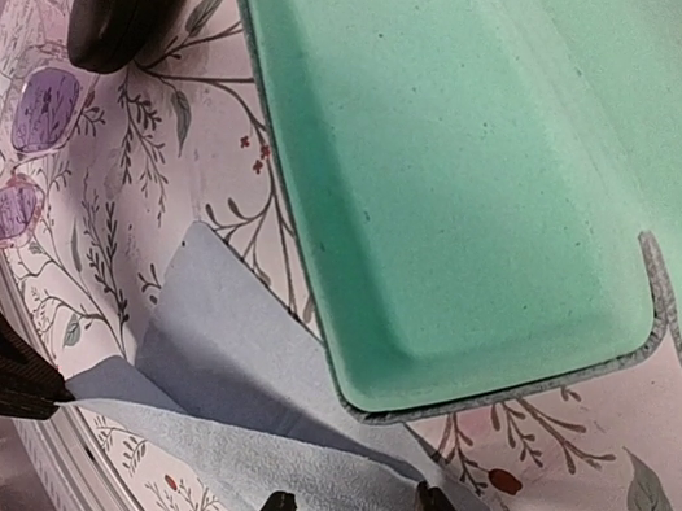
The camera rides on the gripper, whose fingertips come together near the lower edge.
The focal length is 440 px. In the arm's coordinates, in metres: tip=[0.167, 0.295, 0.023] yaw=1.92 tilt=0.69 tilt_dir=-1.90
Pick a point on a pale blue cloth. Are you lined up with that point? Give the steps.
Pale blue cloth: pixel (231, 389)
Spot straight below the gripper: (384, 482)
Offset right in the picture ≈ -0.056 m
Offset up in the picture ≈ 0.017 m
Picture right, in the arm's axes = (cos(yaw), sin(yaw)) = (cos(1.92), sin(1.92)) = (-0.342, 0.940)
Picture up, in the arm's axes = (-sin(yaw), cos(yaw)) = (-0.940, -0.342)
Move = offset right × picture right + offset up × picture up = -0.056 × (-0.342, 0.940) + 0.017 × (-0.940, -0.342) = (0.003, -0.058) m
New position = tip + move = (0.167, 0.295) + (0.003, -0.058) = (0.170, 0.237) m
Distance to move = √(0.003² + (-0.058)²) = 0.058 m
Lined up (within 0.02 m)? 0.058 ≥ 0.02, so no
